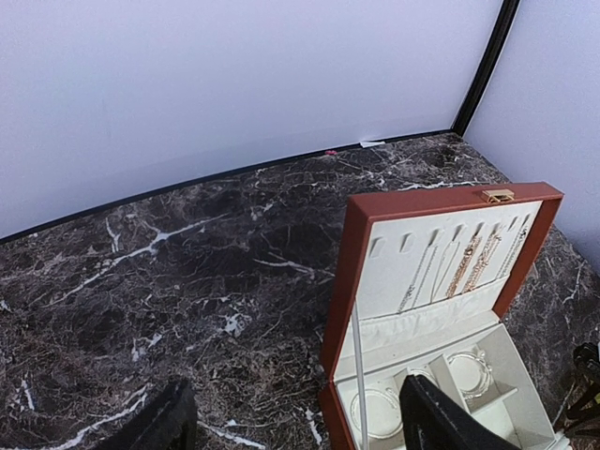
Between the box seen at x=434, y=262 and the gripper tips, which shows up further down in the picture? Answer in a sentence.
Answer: In the picture, the gripper tips appear further down.
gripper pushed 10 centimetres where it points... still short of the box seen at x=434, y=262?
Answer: yes
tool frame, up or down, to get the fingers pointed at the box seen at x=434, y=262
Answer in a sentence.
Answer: In the gripper frame, pointing straight at the box seen at x=434, y=262 requires the gripper to move down.
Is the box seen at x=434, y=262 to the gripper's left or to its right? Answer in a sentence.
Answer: Compared with the jaws, the box seen at x=434, y=262 is off to the right.
